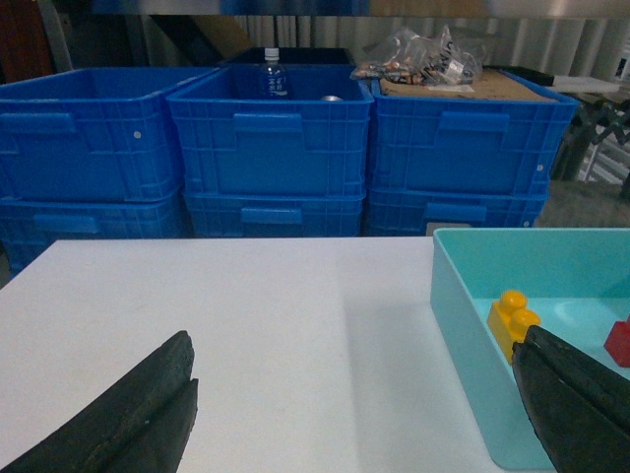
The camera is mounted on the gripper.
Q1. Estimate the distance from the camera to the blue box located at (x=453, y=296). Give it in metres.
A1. 0.396 m.

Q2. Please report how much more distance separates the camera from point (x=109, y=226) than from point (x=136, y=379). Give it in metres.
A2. 0.557 m.

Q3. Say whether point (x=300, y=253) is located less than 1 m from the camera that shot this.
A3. Yes.

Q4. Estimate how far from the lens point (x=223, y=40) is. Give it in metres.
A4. 1.374 m.

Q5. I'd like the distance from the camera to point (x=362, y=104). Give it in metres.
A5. 0.594 m.

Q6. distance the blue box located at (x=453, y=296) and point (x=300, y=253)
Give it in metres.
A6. 0.269 m.

